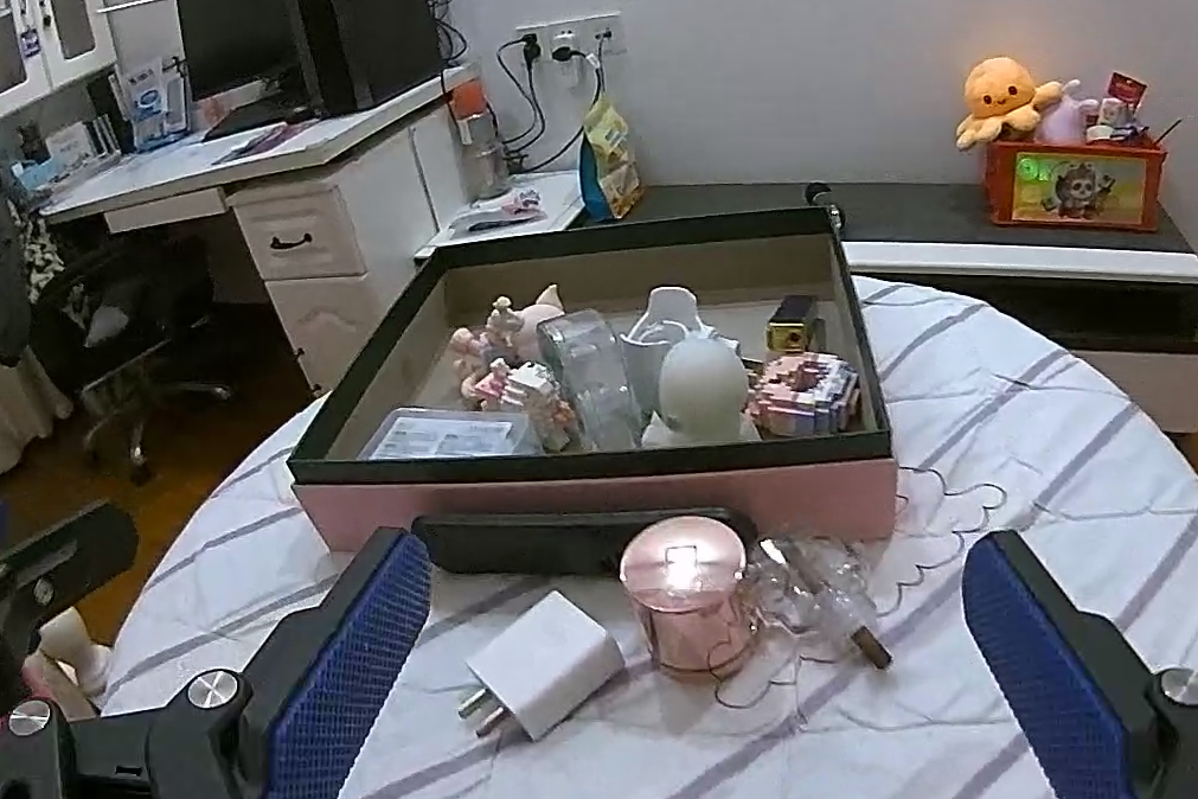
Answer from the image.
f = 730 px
Between the box at <1037, 184> and the rose-gold jar, which is wider in real life? The box
To get the box at <1037, 184> over to the rose-gold jar, would it have to move closer to the camera or farther from the camera? Closer
The rose-gold jar is the target. Which way does the box at <1037, 184> have to move in the image to reach it, right or left? Left
Direction in the image for moving the rose-gold jar to the box at <1037, 184>? Answer up or down. Up
